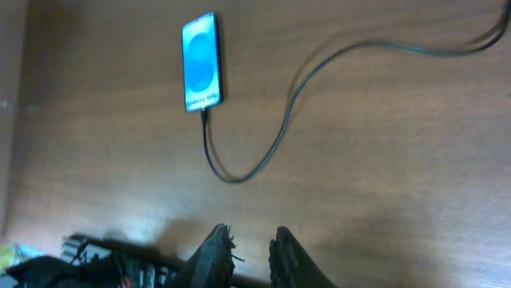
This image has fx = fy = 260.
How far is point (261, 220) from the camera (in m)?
0.364
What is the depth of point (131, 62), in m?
0.536
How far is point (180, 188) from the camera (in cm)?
43.9
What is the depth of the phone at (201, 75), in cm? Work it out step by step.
Actual size ~ 16.0 cm
Edge pixels: (198, 18), (204, 108)
Apparent size = sqrt((204 - 198)**2 + (108 - 18)**2) = 90 px
Depth = focal length * actual size / apparent size = 260 * 16.0 / 90 = 46.2 cm
